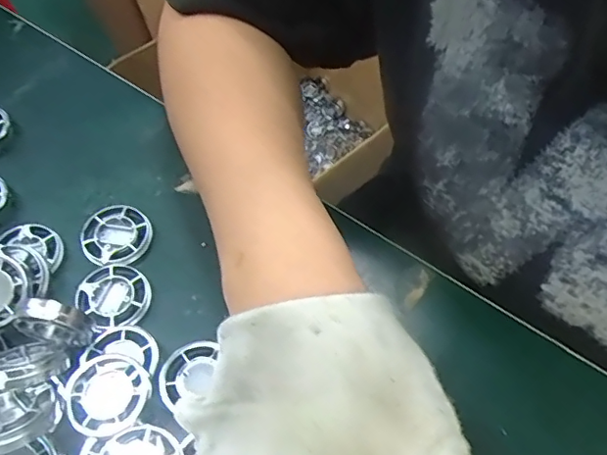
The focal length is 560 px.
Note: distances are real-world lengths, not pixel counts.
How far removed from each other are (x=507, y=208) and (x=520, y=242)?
2.6cm

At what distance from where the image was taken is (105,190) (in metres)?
0.36

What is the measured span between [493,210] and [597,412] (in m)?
0.13

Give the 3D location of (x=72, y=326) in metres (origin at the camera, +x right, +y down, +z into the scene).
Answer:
(-0.113, 0.048, 0.275)

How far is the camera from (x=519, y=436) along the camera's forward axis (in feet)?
0.89

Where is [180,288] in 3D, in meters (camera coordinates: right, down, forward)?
(-0.069, 0.034, 0.316)

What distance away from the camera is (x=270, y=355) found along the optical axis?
19.4cm

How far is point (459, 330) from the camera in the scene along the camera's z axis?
301mm

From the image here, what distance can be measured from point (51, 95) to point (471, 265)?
0.31 metres

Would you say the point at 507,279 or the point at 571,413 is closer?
the point at 571,413

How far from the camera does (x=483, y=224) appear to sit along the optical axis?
0.35 meters

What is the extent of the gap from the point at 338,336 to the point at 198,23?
21.6 centimetres

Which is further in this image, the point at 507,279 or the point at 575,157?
the point at 507,279

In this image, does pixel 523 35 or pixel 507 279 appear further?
pixel 507 279

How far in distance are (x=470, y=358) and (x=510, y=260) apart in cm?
9.7

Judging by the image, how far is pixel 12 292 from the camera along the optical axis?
0.30 m

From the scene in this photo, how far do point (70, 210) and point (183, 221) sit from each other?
72 millimetres

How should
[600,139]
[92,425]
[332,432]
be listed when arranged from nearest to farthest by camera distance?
[332,432]
[92,425]
[600,139]

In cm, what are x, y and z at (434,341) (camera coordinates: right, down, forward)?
(7.0, 6.1, 29.9)

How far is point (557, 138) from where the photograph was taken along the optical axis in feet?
1.01

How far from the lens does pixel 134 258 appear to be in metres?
0.32

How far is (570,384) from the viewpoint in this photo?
0.932 feet

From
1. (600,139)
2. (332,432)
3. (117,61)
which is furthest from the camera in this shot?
(117,61)
